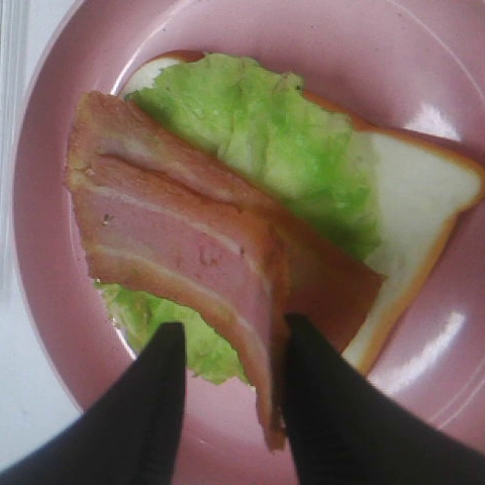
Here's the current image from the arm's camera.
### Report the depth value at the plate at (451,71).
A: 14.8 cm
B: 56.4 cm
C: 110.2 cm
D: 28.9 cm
A

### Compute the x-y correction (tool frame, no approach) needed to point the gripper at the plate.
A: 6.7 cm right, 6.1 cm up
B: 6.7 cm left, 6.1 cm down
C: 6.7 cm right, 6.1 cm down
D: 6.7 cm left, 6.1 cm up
A

